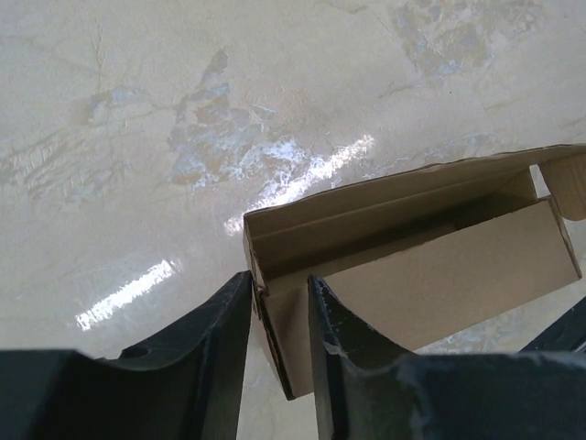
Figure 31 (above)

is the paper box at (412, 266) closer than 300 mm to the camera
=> yes
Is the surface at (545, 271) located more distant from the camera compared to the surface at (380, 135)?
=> no
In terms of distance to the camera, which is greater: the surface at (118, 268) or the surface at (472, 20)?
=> the surface at (472, 20)
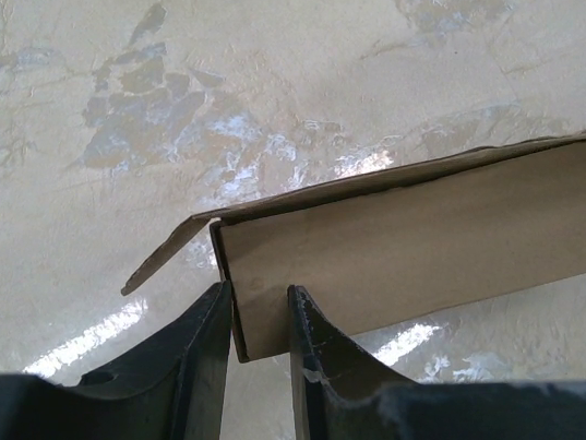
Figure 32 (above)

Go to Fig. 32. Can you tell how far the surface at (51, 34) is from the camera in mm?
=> 263 mm
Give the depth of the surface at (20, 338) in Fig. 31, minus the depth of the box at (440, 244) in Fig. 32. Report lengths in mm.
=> 91 mm
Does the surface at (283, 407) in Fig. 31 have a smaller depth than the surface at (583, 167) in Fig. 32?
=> no
